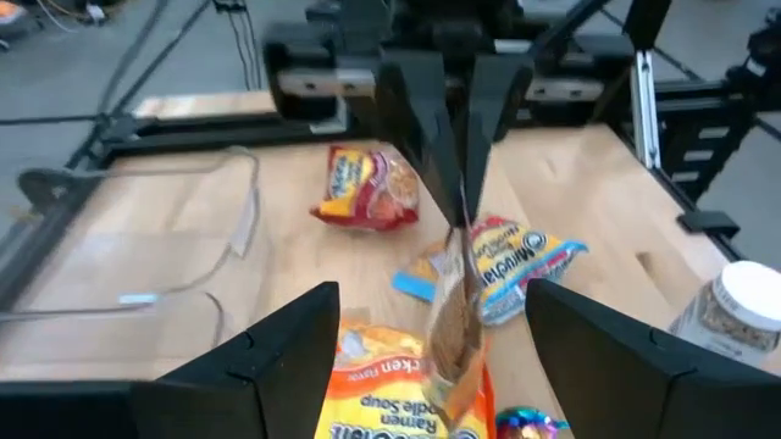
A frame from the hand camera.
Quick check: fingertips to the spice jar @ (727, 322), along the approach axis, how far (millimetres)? 123 mm
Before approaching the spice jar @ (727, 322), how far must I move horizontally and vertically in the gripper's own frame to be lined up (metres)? 0.209 m right; 0.094 m down
